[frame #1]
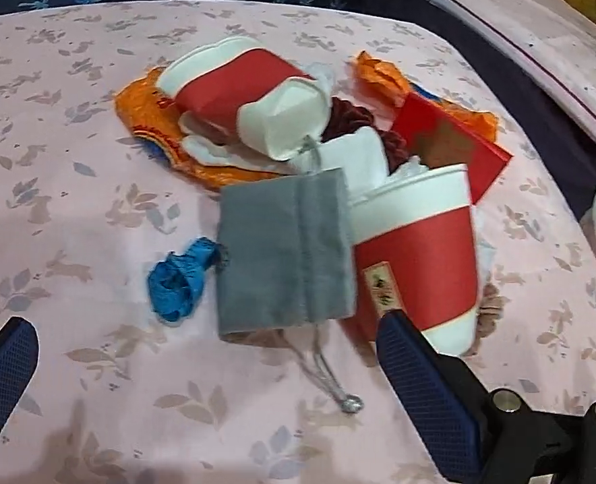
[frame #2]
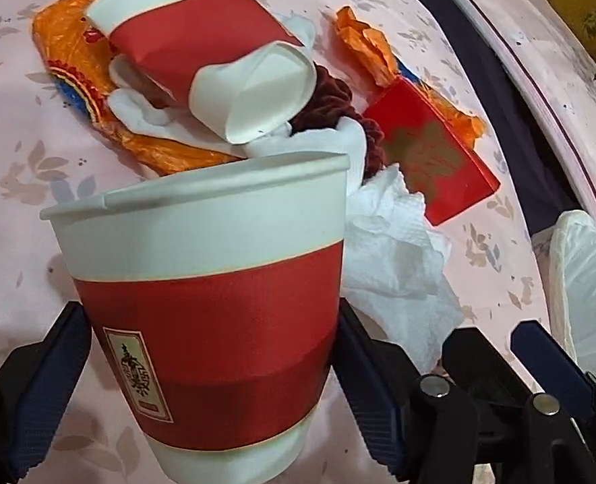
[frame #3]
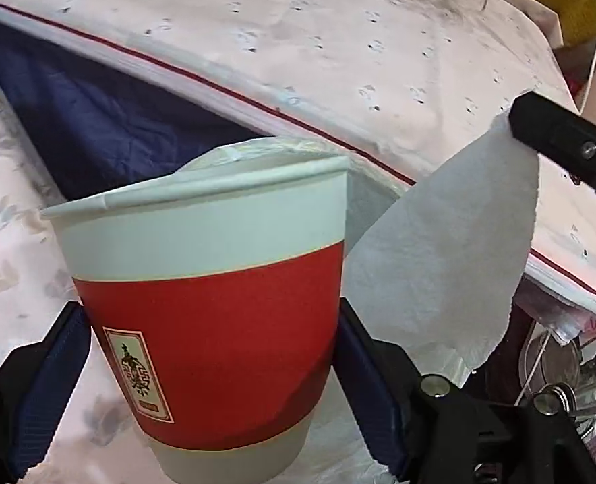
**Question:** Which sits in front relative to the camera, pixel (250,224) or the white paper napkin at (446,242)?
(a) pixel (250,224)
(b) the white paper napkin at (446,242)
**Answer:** (a)

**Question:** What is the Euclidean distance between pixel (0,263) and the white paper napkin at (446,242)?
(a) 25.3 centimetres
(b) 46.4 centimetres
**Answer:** (a)

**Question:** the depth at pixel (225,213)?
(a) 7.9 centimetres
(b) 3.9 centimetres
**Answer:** (a)

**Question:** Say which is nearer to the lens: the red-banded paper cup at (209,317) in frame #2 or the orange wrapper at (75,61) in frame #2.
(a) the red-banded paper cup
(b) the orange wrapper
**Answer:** (a)

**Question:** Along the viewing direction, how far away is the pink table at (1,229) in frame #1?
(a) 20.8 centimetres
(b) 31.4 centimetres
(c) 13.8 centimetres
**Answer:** (a)

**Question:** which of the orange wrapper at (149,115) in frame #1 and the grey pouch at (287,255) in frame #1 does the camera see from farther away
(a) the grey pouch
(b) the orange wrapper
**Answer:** (b)

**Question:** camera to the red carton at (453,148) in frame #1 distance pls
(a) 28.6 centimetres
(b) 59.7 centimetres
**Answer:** (a)

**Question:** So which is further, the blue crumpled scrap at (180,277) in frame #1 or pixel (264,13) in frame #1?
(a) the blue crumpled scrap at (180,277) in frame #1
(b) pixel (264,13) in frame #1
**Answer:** (b)

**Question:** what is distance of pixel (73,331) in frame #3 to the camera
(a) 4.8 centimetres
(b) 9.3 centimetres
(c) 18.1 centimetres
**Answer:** (b)

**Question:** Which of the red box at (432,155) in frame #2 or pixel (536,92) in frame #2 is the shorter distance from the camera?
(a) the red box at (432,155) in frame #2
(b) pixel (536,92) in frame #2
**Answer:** (a)

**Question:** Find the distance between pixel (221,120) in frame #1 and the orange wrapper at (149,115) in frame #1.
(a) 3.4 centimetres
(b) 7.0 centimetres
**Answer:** (b)

